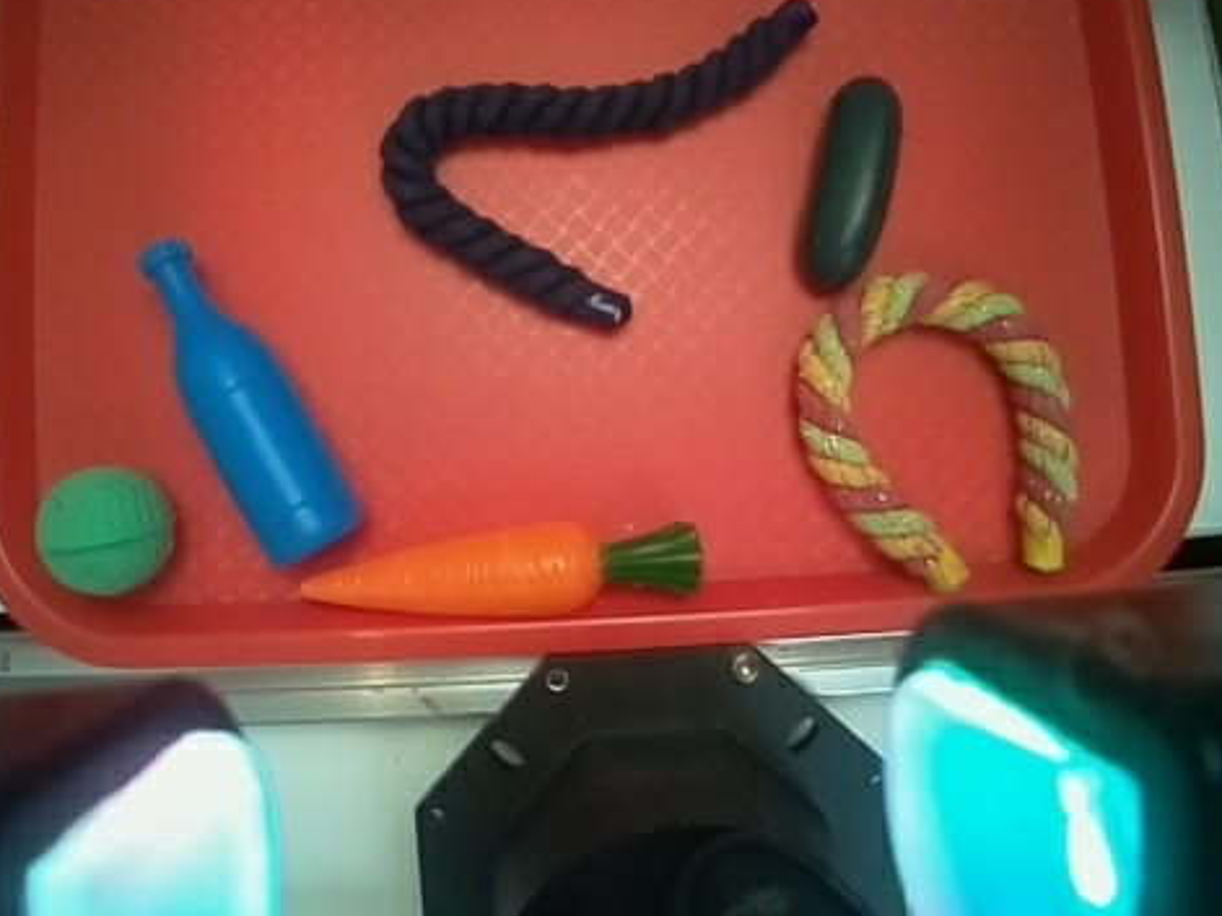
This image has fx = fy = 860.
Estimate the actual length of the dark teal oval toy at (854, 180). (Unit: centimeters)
about 6.7 centimeters
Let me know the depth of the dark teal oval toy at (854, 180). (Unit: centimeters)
about 25.4 centimeters
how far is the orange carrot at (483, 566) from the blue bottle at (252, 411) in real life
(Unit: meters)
about 0.081 meters
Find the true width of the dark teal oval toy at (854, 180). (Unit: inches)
about 0.9 inches
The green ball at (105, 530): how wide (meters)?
about 0.040 meters
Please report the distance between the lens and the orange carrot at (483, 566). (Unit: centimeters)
about 24.9 centimeters
